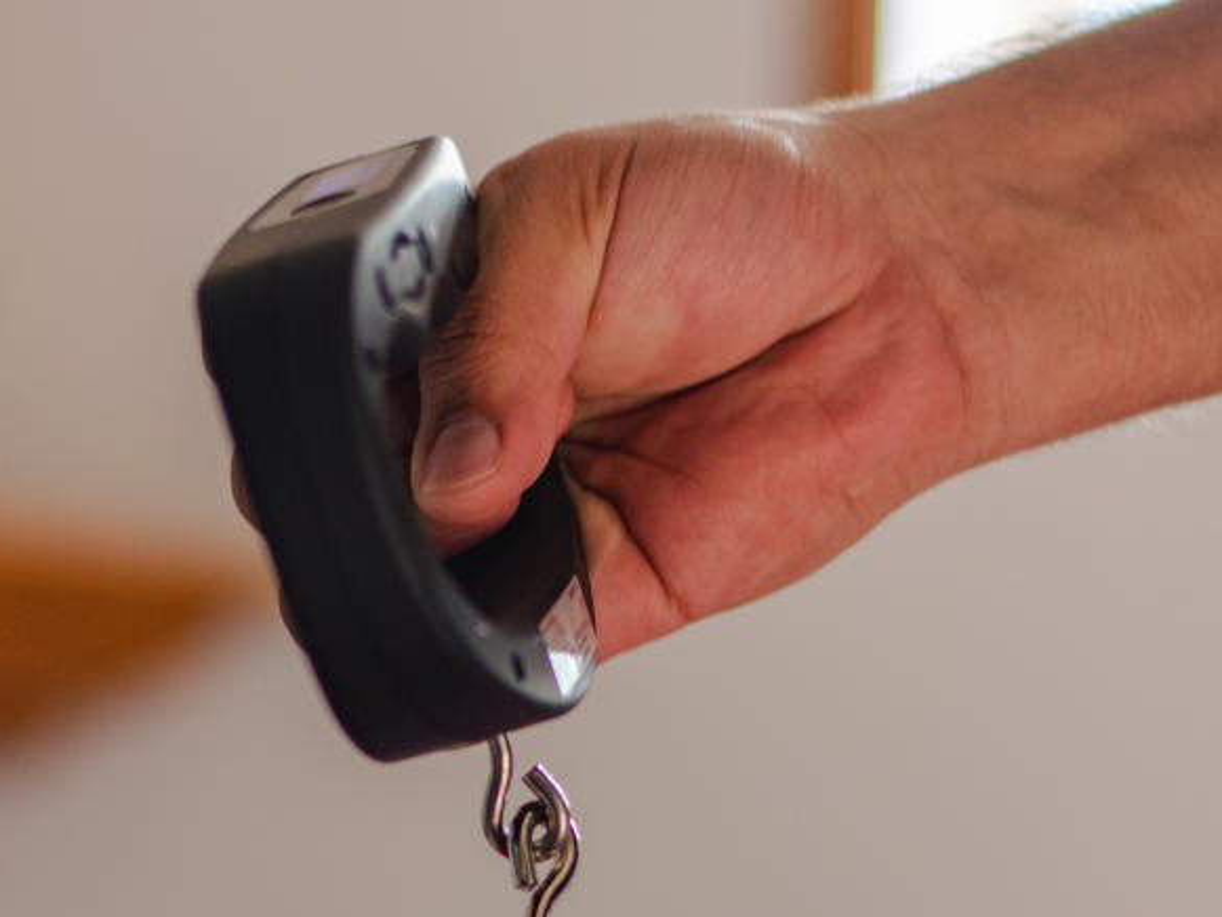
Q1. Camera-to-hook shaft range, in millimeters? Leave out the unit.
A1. 752

